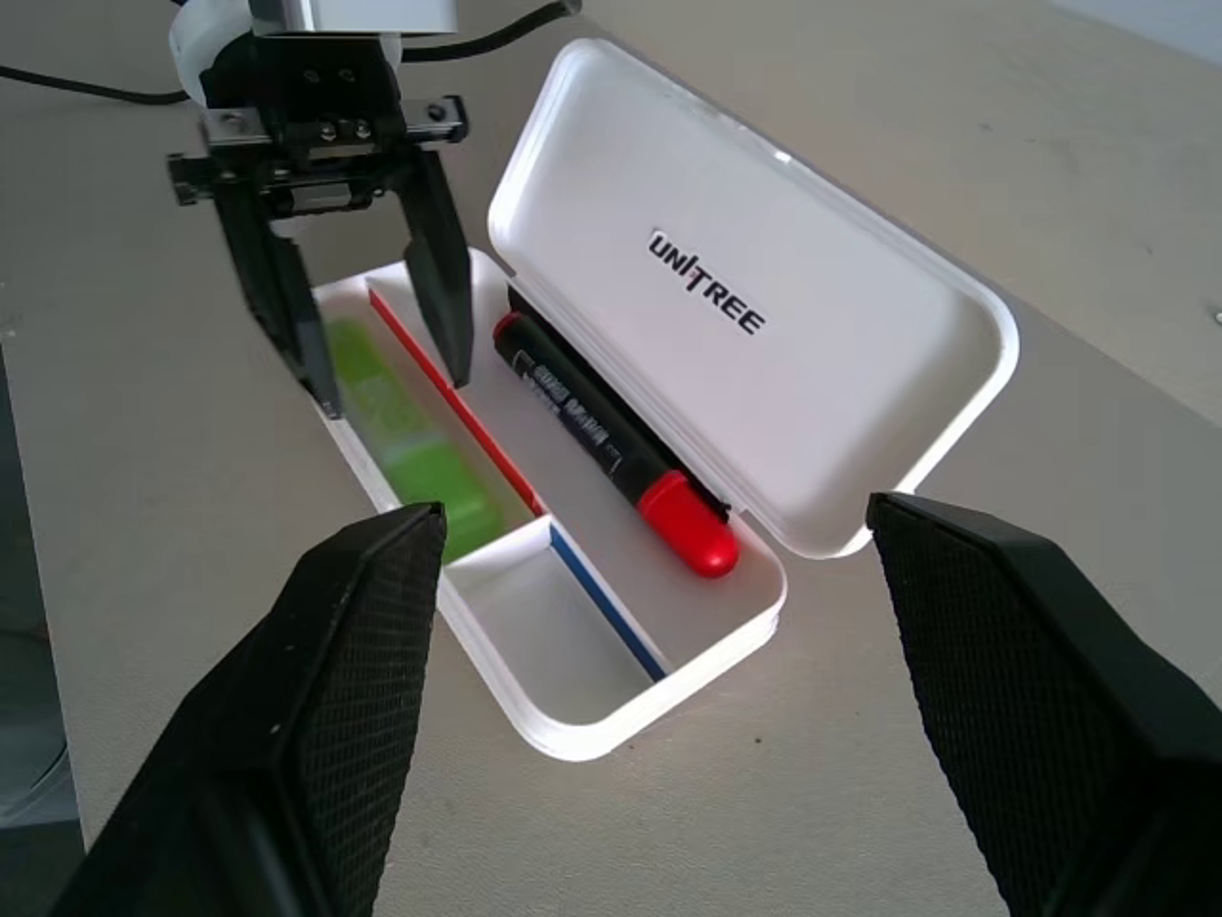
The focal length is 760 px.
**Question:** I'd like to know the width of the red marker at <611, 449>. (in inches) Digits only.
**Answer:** 0.8

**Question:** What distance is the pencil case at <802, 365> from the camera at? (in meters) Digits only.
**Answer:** 0.244

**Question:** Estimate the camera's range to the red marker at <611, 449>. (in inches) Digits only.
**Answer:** 11.9

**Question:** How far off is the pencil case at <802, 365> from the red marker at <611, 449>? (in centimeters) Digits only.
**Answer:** 8.8

